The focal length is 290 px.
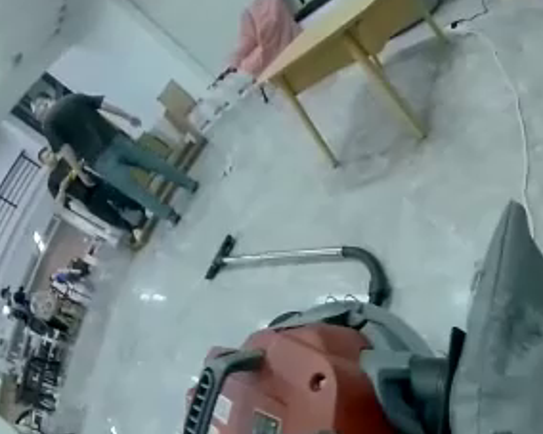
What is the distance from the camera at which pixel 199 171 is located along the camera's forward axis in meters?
3.778

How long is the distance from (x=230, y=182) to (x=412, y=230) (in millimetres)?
1798

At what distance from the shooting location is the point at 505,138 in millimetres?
663

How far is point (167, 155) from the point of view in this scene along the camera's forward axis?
542.7 centimetres

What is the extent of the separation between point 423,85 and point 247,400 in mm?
1396

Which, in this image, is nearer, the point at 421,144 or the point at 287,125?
the point at 421,144

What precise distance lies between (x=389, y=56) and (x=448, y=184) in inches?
53.82

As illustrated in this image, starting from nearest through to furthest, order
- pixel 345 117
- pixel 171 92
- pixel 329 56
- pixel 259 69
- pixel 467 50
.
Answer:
pixel 329 56
pixel 467 50
pixel 345 117
pixel 259 69
pixel 171 92

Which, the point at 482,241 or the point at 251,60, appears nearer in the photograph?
the point at 482,241

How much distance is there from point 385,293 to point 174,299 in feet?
5.355

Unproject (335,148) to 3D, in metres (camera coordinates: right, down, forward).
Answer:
(0.279, -0.326, 1.383)

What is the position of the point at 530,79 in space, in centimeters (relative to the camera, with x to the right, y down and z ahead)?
(79.4, -55.1, 73.1)

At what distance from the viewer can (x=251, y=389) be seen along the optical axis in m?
0.212

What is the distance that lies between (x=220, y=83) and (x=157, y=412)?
356.1 centimetres

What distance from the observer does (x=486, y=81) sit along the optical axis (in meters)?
0.891

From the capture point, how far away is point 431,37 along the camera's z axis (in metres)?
1.511

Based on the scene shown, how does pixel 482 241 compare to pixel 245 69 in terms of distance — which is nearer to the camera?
pixel 482 241

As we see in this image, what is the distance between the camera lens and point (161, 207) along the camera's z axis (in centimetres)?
311.6

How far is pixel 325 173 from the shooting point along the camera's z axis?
1304 mm

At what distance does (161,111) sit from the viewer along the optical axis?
5.059 meters

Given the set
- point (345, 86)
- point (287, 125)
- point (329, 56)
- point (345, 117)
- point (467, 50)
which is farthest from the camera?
point (287, 125)

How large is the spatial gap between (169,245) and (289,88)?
217.4 centimetres

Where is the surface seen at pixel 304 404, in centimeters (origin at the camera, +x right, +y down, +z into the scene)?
(1.3, 11.4, 16.0)
